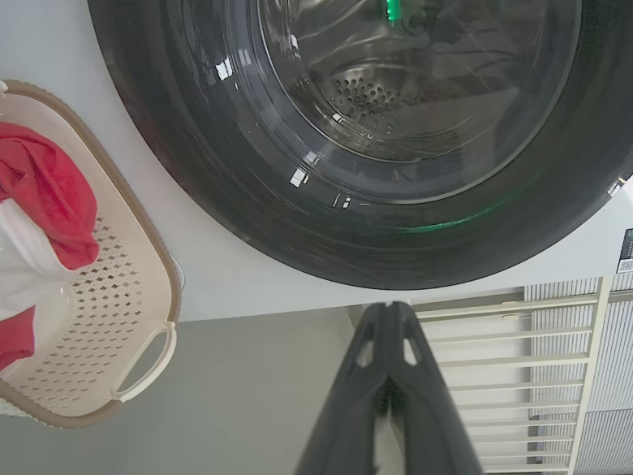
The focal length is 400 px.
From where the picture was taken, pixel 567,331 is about 140.9cm away.
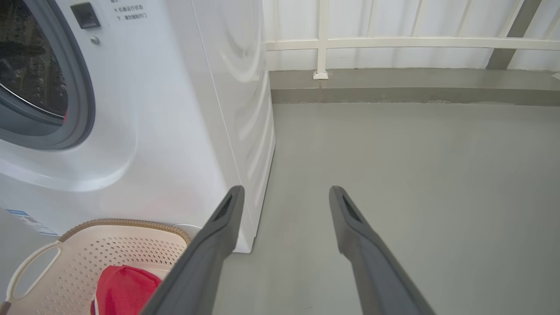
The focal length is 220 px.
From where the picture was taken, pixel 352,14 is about 94.2cm away.
